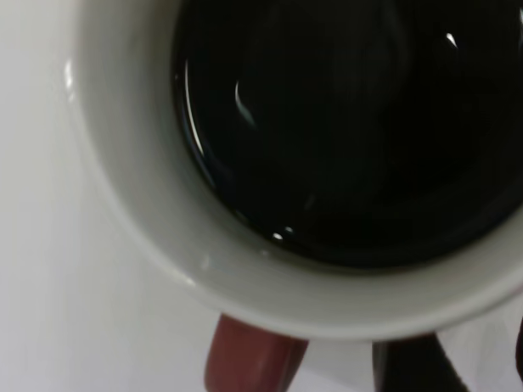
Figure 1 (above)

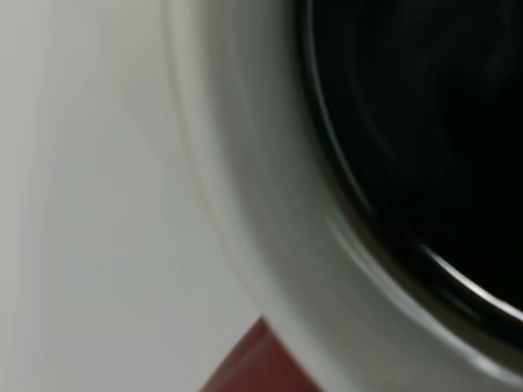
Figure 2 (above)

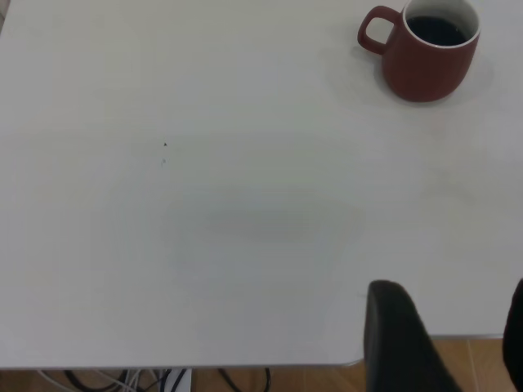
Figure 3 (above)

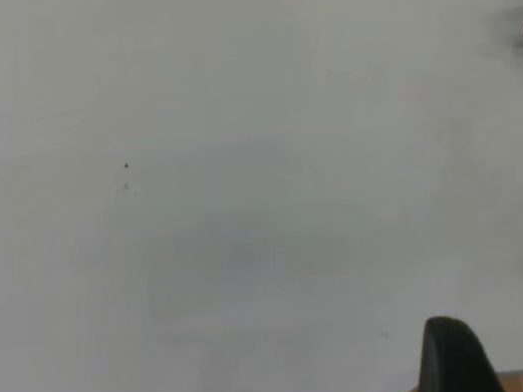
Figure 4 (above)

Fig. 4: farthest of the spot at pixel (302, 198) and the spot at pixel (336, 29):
The spot at pixel (336, 29).
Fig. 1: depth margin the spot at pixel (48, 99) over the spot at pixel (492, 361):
5 centimeters.
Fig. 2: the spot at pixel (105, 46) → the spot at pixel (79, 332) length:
7 centimeters.
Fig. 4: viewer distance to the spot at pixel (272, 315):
48 centimeters.
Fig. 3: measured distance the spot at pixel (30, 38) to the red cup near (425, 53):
47 centimeters.
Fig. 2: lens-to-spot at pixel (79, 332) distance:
20 centimeters.
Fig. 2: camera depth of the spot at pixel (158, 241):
19 centimeters.
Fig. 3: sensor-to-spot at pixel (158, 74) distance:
60 centimeters.
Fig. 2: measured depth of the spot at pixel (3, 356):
21 centimeters.
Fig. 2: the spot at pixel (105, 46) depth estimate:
19 centimeters.
